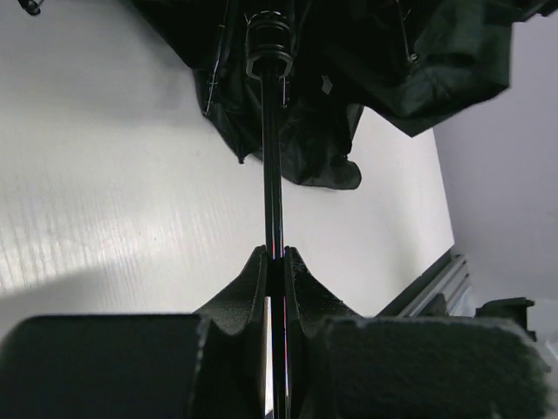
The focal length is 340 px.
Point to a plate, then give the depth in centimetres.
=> no plate in this image
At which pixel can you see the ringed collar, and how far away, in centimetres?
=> (268, 54), 13.9 cm
